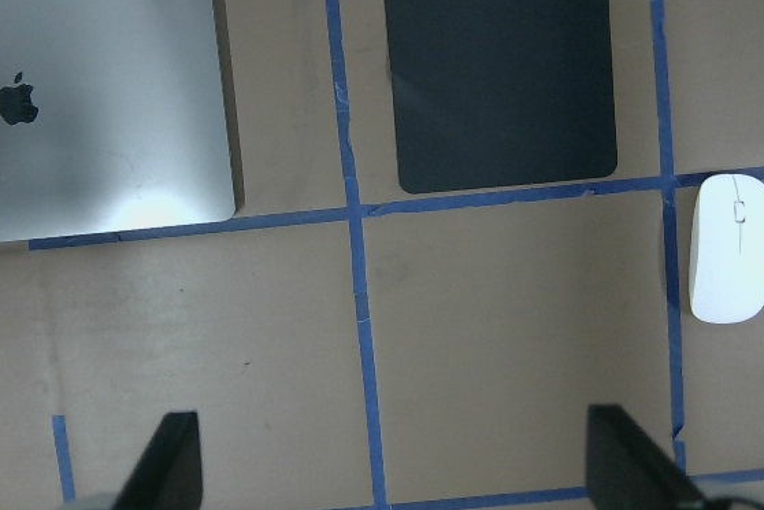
The separation between the fingertips and the white mouse measures 0.412 m.
